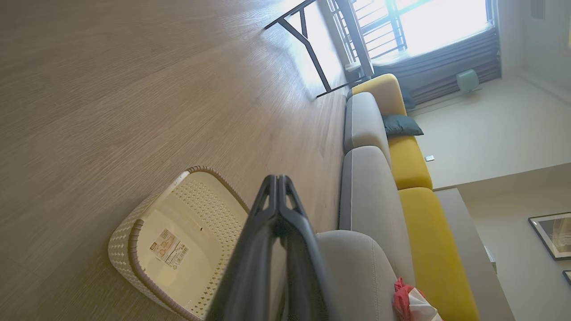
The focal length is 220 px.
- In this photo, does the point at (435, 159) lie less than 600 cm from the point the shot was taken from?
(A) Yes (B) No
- A
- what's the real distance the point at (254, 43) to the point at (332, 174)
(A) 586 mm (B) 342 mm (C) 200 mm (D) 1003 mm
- D
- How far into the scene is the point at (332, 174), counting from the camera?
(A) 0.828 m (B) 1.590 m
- B
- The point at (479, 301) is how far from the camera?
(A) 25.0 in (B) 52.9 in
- B
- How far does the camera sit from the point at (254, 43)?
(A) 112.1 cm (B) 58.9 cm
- A
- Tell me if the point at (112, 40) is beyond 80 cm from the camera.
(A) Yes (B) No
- B
